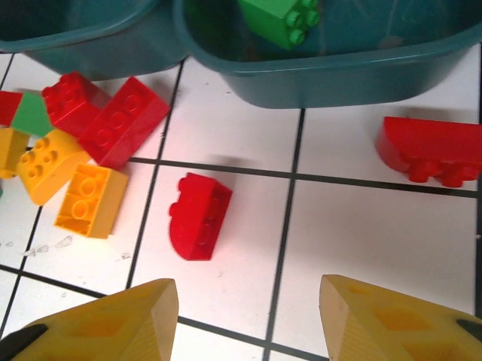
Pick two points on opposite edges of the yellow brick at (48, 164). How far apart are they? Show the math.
True span ≈ 5.3 cm
Edge pixels: (25, 187), (75, 139)
Span in pixels = √((75 − 25)² + (187 − 139)²) = 69 px
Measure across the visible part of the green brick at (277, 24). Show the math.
True span ≈ 4.6 cm
Edge pixels: (248, 24), (315, 24)
Span in pixels = 315 − 248 = 67 px
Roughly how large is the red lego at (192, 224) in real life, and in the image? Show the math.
True span ≈ 4.6 cm
Edge pixels: (182, 257), (208, 178)
Span in pixels = √((208 − 182)² + (257 − 178)²) = 83 px
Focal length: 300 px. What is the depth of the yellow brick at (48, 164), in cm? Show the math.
Distance = focal length × true span / span in pixels = 300 × 5.3 / 69 = 23.0 cm
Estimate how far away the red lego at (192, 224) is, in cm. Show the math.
Distance = focal length × true span / span in pixels = 300 × 4.6 / 83 = 16.6 cm
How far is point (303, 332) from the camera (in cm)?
16.4
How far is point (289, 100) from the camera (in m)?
0.17
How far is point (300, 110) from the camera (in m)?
0.20
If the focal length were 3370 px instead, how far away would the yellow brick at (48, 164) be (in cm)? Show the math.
Distance = focal length × true span / span in pixels = 3370 × 5.3 / 69 = 258.9 cm
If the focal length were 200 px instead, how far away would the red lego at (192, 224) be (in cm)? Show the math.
Distance = focal length × true span / span in pixels = 200 × 4.6 / 83 = 11.1 cm
